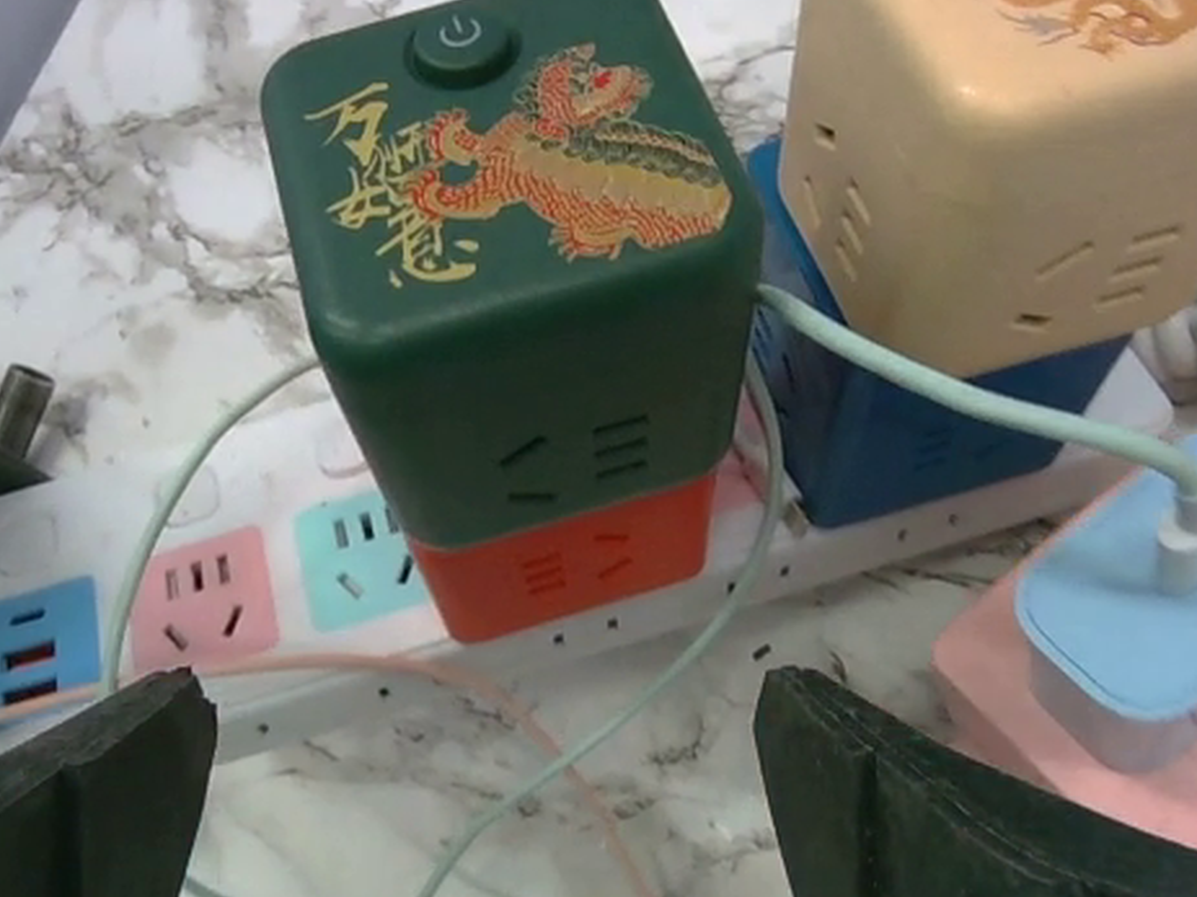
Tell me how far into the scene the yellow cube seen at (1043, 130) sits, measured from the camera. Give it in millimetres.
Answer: ~120 mm
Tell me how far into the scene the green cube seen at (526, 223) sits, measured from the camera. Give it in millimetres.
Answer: ~117 mm
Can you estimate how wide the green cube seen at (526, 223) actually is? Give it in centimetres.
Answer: ~5.3 cm
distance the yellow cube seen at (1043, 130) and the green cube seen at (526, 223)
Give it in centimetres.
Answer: ~6.3 cm
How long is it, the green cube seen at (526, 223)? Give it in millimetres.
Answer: ~75 mm
